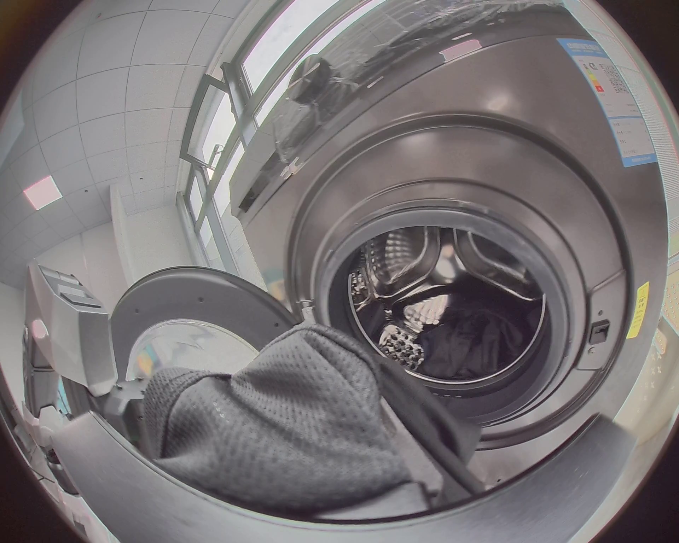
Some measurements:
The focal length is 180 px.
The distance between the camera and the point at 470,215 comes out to 12.0cm.
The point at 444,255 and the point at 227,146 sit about 217.9cm from each other.
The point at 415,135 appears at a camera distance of 12.2cm.
